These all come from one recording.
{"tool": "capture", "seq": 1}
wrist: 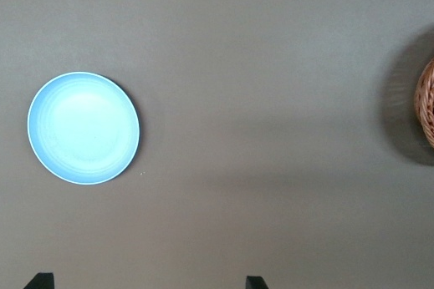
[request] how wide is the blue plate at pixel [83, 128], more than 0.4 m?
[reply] nope
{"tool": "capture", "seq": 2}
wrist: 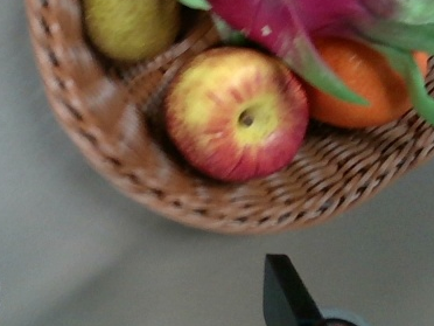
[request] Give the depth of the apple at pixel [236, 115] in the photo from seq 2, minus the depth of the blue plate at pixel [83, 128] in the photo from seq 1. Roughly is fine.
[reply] -0.36 m
